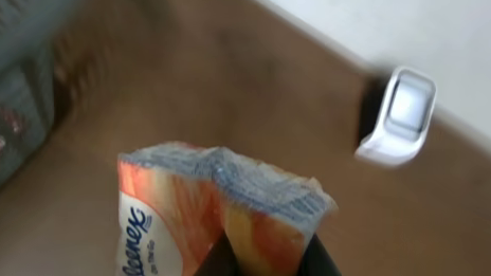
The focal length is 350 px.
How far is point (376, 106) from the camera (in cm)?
58.7
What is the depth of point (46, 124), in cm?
39.5
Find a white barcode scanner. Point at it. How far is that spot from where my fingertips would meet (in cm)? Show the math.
Where the fingertips would meet: at (256, 250), depth ≈ 9.5 cm
White barcode scanner: at (399, 96), depth ≈ 51.4 cm
Ahead = object depth − fingertip depth = 51.4 − 9.5 = 41.9 cm
Right of the fingertips ≈ 21.1 cm
Down from the fingertips ≈ -8.1 cm
Total distance = √(ahead² + right² + down²) = √(41.9² + 21.1² + (-8.1)²) = 47.6 cm
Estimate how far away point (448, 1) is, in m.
0.46
